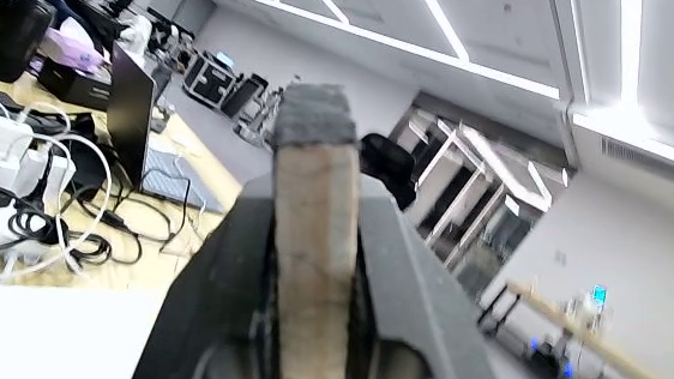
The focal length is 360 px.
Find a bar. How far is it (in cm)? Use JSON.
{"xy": [312, 268], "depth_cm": 6.6}
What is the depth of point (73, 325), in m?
0.387
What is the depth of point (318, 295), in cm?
6.8
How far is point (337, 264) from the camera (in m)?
0.065
